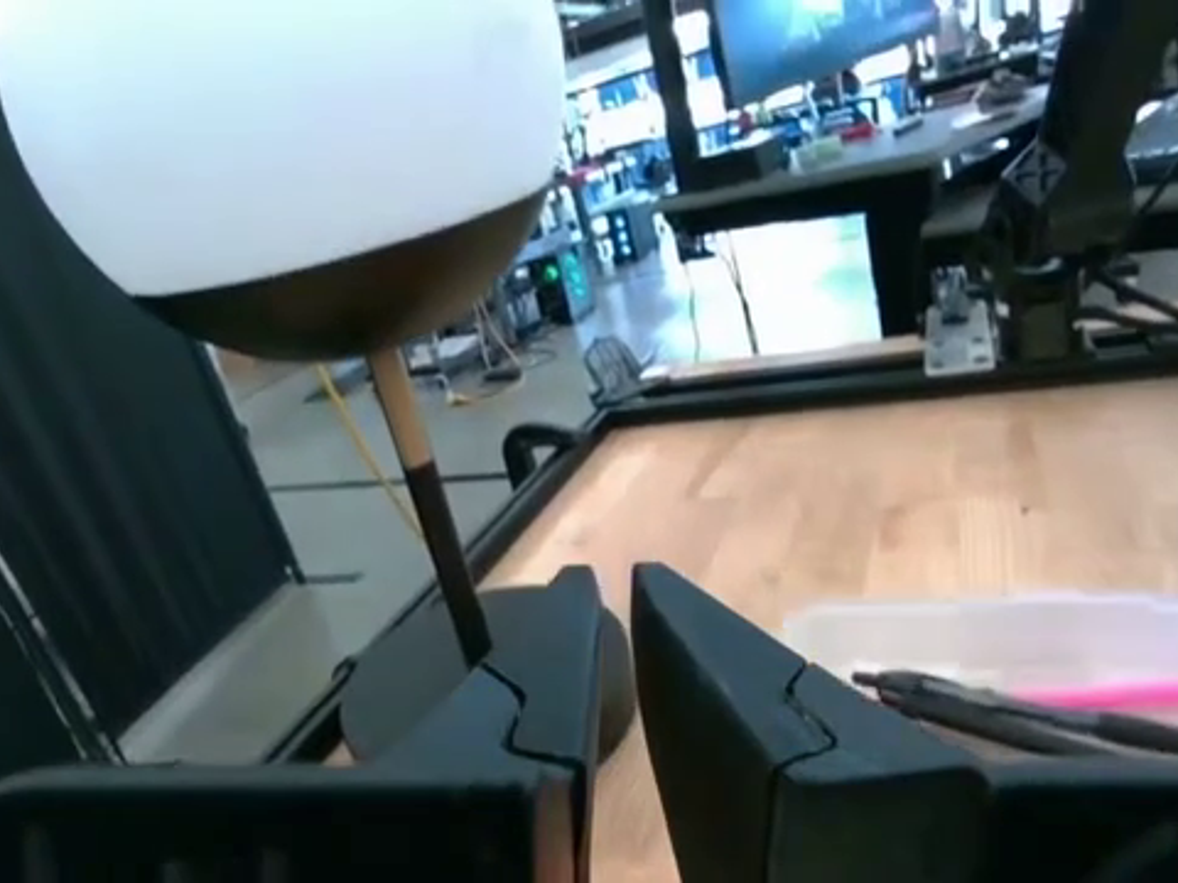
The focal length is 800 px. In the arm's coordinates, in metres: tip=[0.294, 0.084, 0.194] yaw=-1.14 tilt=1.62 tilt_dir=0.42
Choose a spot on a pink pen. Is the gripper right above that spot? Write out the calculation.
Pink pen: at (1164, 695)
Spot straight below the gripper: below the picture
Offset right in the picture ~ 0.195 m
Offset up in the picture ~ 0.166 m
Picture right, in the arm's axes = (cos(yaw), sin(yaw)) = (cos(-1.14), sin(-1.14)) = (0.418, -0.909)
Picture up, in the arm's axes = (-sin(yaw), cos(yaw)) = (0.909, 0.418)
Move = offset right * picture right + offset up * picture up = 0.195 * (0.418, -0.909) + 0.166 * (0.909, 0.418) = (0.232, -0.108) m
Target = tip + move = (0.294, 0.084) + (0.232, -0.108) = (0.526, -0.024) m
Length of the move = sqrt(0.232**2 + (-0.108)**2) = 0.256 m
Lined up (within 0.02 m)? 0.256 >= 0.02, so no
